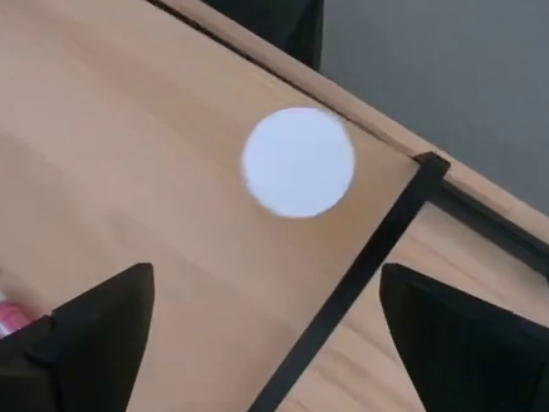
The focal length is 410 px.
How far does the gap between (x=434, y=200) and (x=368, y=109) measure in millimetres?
96

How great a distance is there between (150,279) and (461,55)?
126.4cm

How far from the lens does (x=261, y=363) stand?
24.1 cm

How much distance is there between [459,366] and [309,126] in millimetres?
110

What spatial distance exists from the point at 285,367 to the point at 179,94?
16.4cm

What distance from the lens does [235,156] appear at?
0.239 meters

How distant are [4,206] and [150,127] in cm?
11.6

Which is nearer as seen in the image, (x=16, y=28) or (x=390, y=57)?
(x=16, y=28)

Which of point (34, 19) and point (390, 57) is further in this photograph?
point (390, 57)

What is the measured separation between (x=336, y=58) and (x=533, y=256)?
3.178 feet

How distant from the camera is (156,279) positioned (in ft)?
0.807

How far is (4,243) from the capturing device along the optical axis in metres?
0.257

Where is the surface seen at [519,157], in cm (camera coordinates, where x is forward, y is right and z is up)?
(115.7, 64.9, 12.9)

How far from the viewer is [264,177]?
17.2 cm

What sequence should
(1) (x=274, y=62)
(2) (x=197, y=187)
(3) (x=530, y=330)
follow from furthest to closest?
(1) (x=274, y=62) → (2) (x=197, y=187) → (3) (x=530, y=330)

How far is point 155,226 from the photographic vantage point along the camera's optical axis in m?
0.245

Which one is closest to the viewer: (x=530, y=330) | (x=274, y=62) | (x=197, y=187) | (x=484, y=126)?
(x=530, y=330)

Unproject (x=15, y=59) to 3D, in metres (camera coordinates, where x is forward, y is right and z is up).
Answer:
(0.251, -0.169, 0.096)

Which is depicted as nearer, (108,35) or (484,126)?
(108,35)

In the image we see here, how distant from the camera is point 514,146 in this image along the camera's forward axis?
115.7cm

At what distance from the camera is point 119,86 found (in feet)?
0.802

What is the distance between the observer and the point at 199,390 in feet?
0.806

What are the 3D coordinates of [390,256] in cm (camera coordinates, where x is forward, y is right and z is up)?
(37.5, 10.1, -4.5)
